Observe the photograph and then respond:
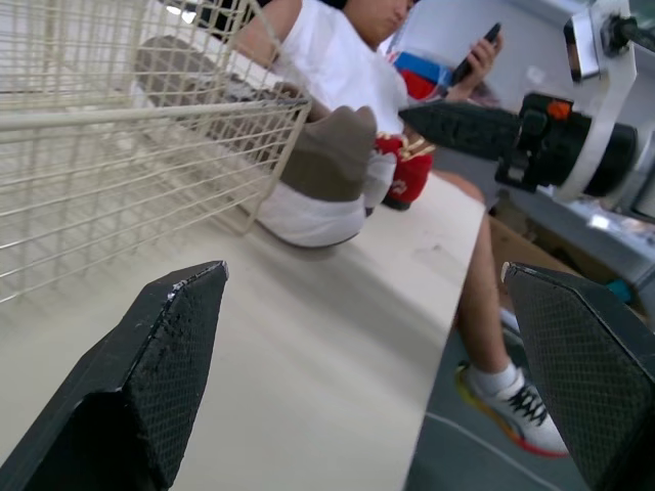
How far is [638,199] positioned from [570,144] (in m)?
0.058

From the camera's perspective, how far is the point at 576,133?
255 millimetres

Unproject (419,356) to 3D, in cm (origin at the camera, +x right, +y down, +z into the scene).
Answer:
(6.6, 8.5, 29.6)

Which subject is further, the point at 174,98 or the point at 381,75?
the point at 381,75

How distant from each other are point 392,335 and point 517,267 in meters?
0.212

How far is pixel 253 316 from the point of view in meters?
0.255

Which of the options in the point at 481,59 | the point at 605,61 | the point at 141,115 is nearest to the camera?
the point at 141,115

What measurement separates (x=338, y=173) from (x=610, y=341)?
0.870 feet

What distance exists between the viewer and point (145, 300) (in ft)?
0.237

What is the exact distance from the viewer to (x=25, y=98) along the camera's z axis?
0.320 m

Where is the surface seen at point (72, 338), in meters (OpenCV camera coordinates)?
(-0.124, 0.047, 0.193)

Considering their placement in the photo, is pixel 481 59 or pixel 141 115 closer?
pixel 141 115

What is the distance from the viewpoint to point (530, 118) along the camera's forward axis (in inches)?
9.91

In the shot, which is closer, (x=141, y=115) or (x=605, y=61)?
(x=141, y=115)

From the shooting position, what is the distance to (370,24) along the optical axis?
1.092 metres

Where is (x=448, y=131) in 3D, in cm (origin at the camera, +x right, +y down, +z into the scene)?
(7.6, -6.9, 25.6)

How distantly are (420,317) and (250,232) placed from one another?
157mm

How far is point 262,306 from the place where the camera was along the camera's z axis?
10.48 inches

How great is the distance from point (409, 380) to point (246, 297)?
0.123 metres

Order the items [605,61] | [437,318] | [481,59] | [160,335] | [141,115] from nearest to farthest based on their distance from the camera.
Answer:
[160,335], [141,115], [605,61], [437,318], [481,59]

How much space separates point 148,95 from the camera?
1.056 feet

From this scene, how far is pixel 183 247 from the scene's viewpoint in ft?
0.913

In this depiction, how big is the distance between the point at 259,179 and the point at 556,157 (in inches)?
8.00
